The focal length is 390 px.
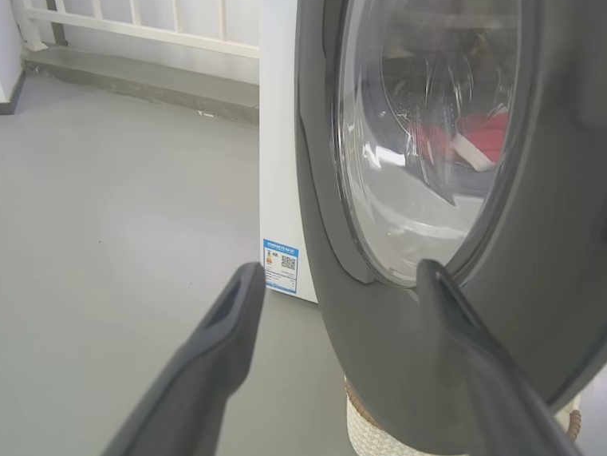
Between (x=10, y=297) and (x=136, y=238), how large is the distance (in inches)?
10.22

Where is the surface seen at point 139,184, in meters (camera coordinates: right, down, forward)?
(-0.450, -0.118, 1.118)

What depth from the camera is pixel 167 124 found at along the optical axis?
1429mm

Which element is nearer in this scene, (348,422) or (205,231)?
(348,422)

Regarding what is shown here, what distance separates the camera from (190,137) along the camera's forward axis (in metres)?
1.352

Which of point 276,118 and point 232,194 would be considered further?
point 232,194

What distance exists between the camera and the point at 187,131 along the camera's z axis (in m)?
1.393

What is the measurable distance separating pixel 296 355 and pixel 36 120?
4.418ft

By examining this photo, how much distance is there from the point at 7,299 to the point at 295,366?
557mm

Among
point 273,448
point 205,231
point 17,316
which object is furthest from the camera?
point 205,231

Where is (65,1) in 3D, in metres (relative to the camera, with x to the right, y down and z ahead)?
(-0.892, -0.847, 1.514)

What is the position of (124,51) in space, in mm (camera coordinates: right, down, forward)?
(-702, -696, 1595)

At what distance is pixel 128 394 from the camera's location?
60.6 cm

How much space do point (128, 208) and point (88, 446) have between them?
618mm

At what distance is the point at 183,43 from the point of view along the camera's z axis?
55.21 inches

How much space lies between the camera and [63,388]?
611 mm

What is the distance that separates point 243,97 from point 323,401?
1093 millimetres

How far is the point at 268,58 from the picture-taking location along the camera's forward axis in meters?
0.530

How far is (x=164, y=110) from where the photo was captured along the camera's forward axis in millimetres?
1536

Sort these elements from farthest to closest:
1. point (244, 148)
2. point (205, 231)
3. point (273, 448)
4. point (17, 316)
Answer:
point (244, 148)
point (205, 231)
point (17, 316)
point (273, 448)

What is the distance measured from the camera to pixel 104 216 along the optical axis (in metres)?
0.990

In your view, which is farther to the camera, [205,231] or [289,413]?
[205,231]
